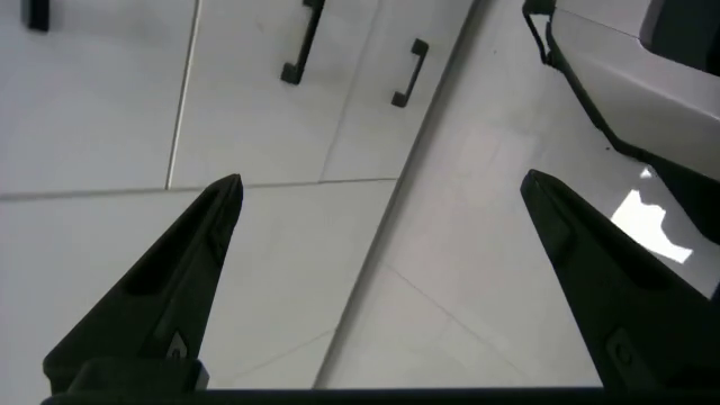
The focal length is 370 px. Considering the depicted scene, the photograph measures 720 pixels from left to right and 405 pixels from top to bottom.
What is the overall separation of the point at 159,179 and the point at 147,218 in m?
0.045

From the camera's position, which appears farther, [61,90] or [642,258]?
[61,90]

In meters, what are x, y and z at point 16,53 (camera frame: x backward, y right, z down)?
(-0.253, -0.241, -0.109)

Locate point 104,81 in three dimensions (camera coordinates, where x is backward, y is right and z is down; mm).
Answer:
(-294, -209, -104)

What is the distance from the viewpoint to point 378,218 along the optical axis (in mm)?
662

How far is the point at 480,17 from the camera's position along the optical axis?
0.581 metres

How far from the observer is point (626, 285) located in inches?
3.23

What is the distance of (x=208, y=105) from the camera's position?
36.1 centimetres

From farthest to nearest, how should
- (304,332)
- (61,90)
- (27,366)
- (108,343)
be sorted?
(304,332) → (27,366) → (61,90) → (108,343)

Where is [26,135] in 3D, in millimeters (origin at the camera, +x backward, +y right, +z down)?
(-276, -256, -56)

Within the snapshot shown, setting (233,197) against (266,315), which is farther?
(266,315)

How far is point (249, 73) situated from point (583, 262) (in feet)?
1.179

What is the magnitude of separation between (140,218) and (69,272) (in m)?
0.078

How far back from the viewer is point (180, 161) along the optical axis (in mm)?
369

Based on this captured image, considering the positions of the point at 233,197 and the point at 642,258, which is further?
the point at 233,197

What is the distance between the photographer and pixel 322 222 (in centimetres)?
56.2

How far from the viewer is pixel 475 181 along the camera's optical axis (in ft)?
2.376

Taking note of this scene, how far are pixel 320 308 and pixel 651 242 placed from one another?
0.545 m

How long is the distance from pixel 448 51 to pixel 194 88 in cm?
38.8

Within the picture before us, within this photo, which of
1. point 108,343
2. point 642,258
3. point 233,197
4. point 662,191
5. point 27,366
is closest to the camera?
point 108,343

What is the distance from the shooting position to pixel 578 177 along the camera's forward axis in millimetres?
610

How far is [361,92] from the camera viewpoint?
48.7 centimetres

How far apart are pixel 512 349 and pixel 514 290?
110 millimetres
